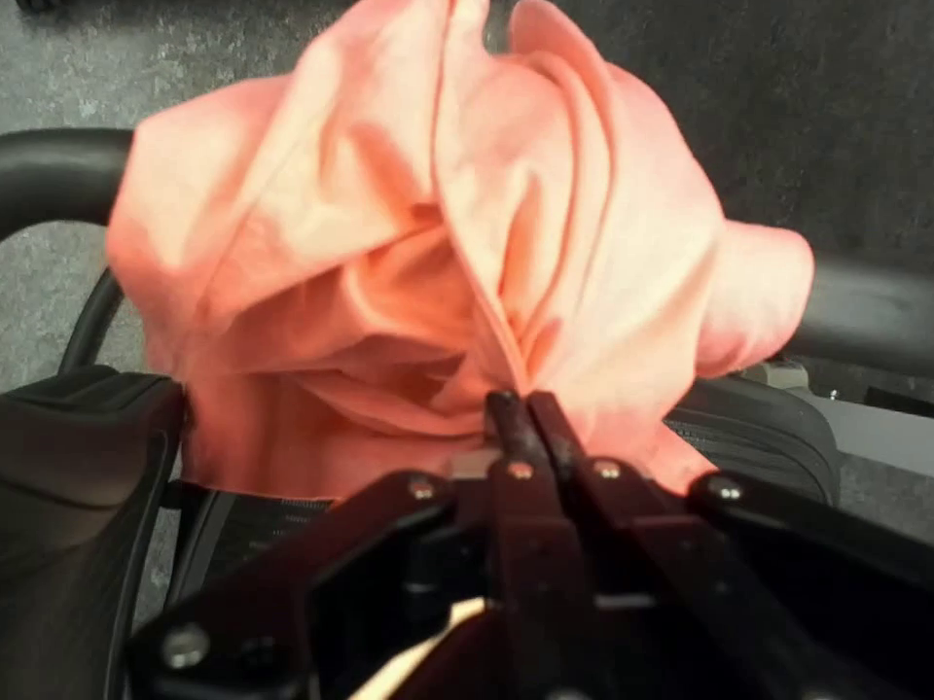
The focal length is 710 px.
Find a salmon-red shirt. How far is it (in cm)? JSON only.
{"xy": [342, 243], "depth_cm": 16.4}
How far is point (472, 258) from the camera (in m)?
0.159
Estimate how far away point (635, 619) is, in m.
0.093
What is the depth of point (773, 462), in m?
0.434
